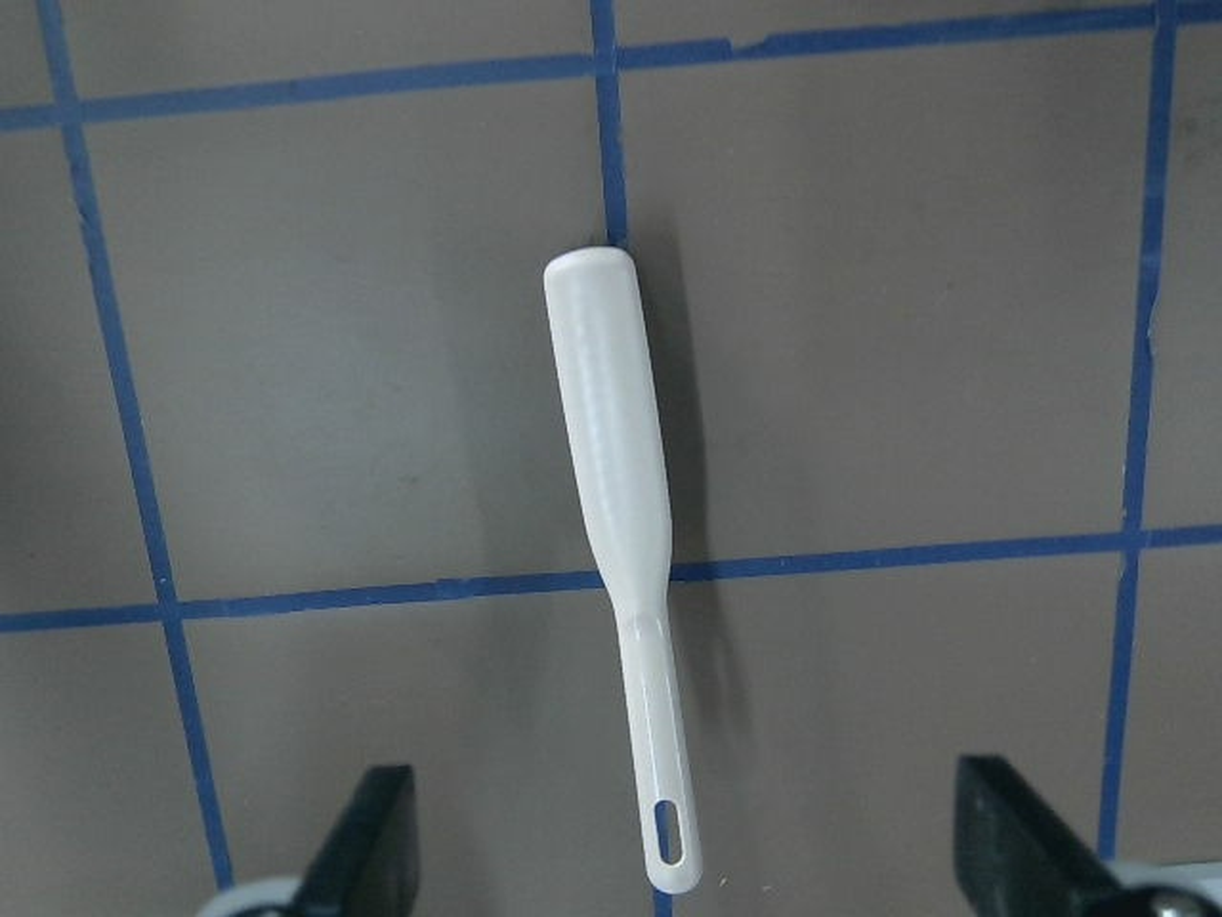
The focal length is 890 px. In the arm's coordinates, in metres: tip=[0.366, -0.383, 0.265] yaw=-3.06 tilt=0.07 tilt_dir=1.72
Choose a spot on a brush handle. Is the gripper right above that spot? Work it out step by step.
Brush handle: at (592, 287)
Where the gripper would land: (644, 507)
Error right in the picture ≈ -0.020 m
Error up in the picture ≈ 0.091 m
Picture right, in the arm's axes = (cos(yaw), sin(yaw)) = (cos(-3.06), sin(-3.06)) = (-0.997, -0.082)
Picture up, in the arm's axes = (-sin(yaw), cos(yaw)) = (0.082, -0.997)
Move = error right × picture right + error up × picture up = -0.020 × (-0.997, -0.082) + 0.091 × (0.082, -0.997) = (0.027, -0.089) m
Target = tip + move = (0.366, -0.383) + (0.027, -0.089) = (0.393, -0.472) m
Length of the move = √(0.027² + (-0.089)²) = 0.093 m
Lined up (within 0.02 m)? 0.093 ≥ 0.02, so no
